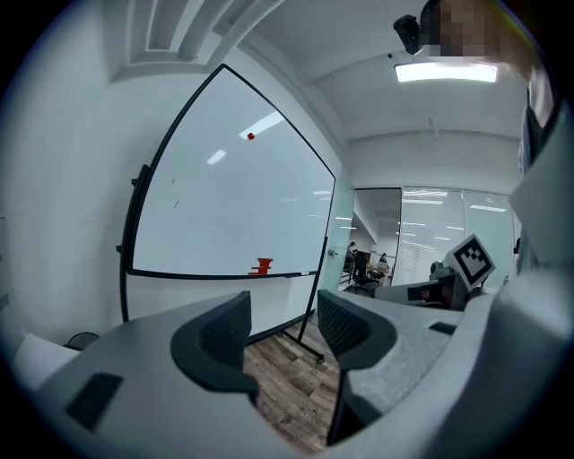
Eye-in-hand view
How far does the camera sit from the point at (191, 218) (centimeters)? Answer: approx. 40.3 centimeters
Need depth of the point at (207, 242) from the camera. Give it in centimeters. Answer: approx. 45.2 centimeters
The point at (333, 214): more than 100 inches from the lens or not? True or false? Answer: false
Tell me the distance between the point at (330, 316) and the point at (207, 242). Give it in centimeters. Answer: approx. 49.1 centimeters
